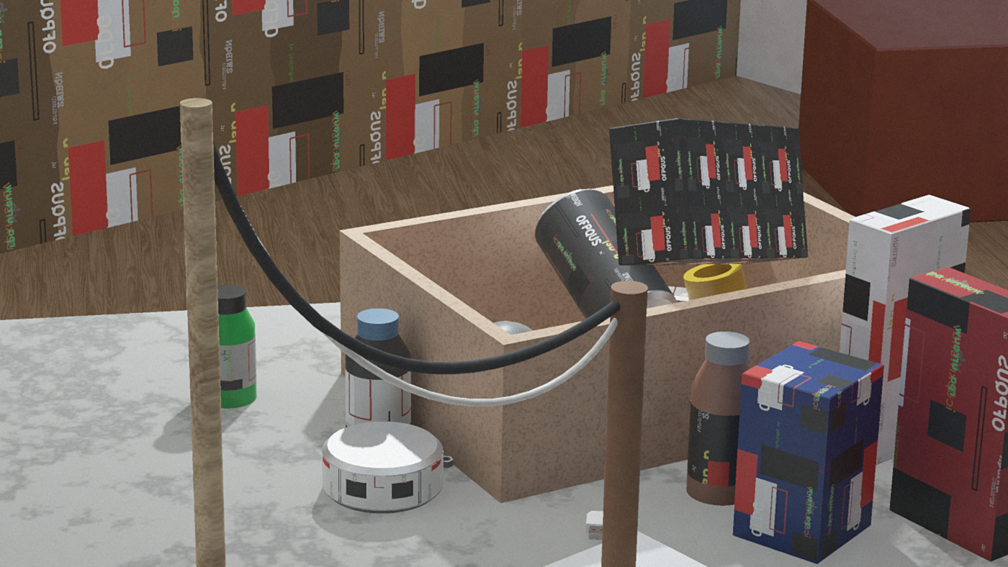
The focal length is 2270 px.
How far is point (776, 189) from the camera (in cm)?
177.0
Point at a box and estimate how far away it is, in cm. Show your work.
Pixel: (807, 450)
Edges: (797, 557), (815, 345)
Apparent size = √((815 − 797)² + (557 − 345)²) = 213 px
Actual size ≈ 14.3 cm
Distance = focal length × actual size / apparent size = 2270 × 14.3 / 213 = 152.4 cm
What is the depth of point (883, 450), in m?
1.657
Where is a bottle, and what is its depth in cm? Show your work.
Pixel: (236, 348)
Edges: (235, 285), (239, 406)
Apparent size = √((239 − 235)² + (406 − 285)²) = 121 px
Actual size ≈ 9.3 cm
Distance = focal length × actual size / apparent size = 2270 × 9.3 / 121 = 174.5 cm
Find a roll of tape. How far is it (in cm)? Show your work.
Pixel: (713, 280)
Edges: (685, 284), (743, 273)
Apparent size = √((743 − 685)² + (284 − 273)²) = 59 px
Actual size ≈ 4.7 cm
Distance = focal length × actual size / apparent size = 2270 × 4.7 / 59 = 180.8 cm
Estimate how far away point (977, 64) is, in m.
4.261
